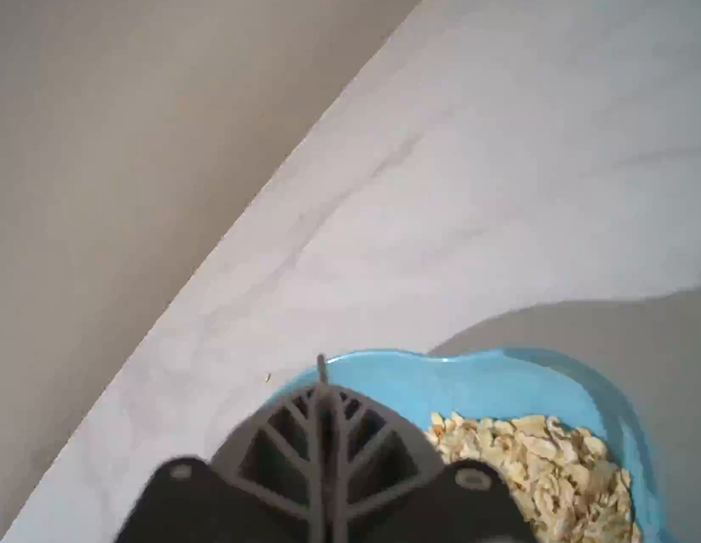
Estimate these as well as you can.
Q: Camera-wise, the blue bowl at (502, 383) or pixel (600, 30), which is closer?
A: The blue bowl at (502, 383)
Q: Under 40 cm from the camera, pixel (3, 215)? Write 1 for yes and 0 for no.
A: 0
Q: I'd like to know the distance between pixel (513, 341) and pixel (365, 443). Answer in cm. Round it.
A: 12 cm
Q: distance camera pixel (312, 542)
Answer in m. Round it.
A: 0.06 m
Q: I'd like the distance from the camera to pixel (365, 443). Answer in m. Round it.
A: 0.10 m
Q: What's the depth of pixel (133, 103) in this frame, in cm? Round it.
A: 73 cm
